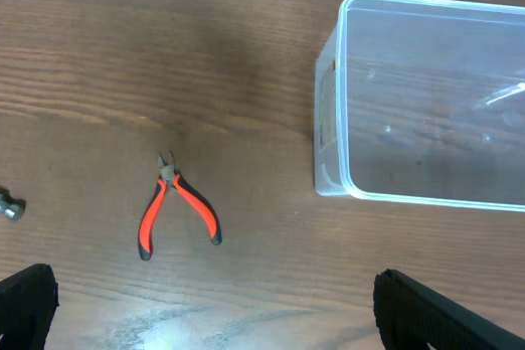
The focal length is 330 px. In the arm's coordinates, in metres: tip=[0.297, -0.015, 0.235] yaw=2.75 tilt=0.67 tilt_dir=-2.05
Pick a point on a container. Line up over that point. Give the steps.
Container: at (425, 74)
Going straight down, the gripper lands at: (197, 250)
Error right in the image: about 0.268 m
Error up in the image: about 0.206 m
Image right, in the arm's axes = (cos(yaw), sin(yaw)) = (cos(2.75), sin(2.75)) = (-0.924, 0.382)
Image up, in the arm's axes = (-sin(yaw), cos(yaw)) = (-0.382, -0.924)
Move = error right * image right + error up * image up = 0.268 * (-0.924, 0.382) + 0.206 * (-0.382, -0.924) = (-0.326, -0.088) m
New position = tip + move = (0.297, -0.015) + (-0.326, -0.088) = (-0.029, -0.103) m
Length of the move = sqrt((-0.326)^2 + (-0.088)^2) = 0.338 m
Lined up before moving (within 0.02 m)? 0.338 >= 0.02, so no
